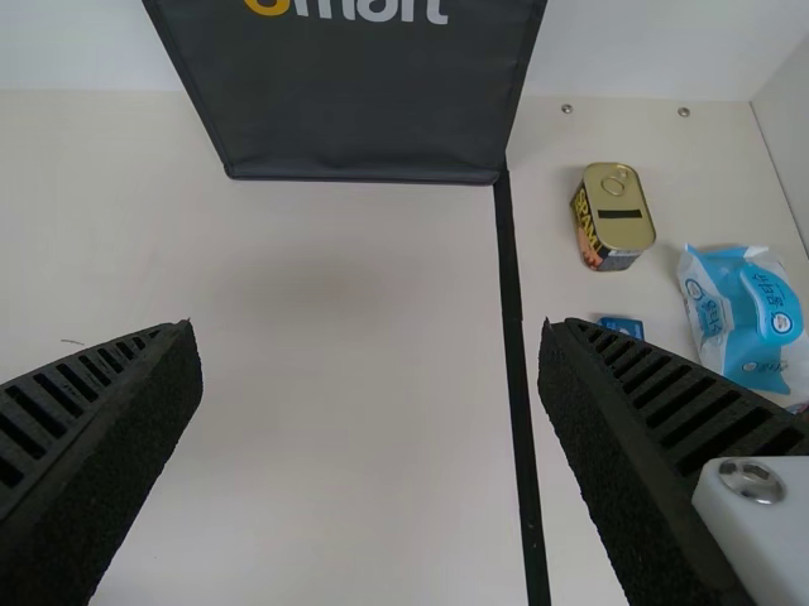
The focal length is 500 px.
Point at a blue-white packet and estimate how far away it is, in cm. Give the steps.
Location: (742, 306)
Edges: (728, 248), (763, 390)
Span in pixels = √((763 - 728)² + (390 - 248)²) = 146 px
Real span ≈ 13.3 cm
Depth = focal length · real span / span in pixels = 500 · 13.3 / 146 = 45.5 cm
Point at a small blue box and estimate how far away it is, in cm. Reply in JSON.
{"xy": [625, 322], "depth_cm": 45.5}
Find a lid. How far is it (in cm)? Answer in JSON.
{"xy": [622, 221], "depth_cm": 46.8}
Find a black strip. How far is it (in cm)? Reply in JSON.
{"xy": [535, 558], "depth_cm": 38.7}
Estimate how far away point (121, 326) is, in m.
0.459
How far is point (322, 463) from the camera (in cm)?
41.3
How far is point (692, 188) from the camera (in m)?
0.540
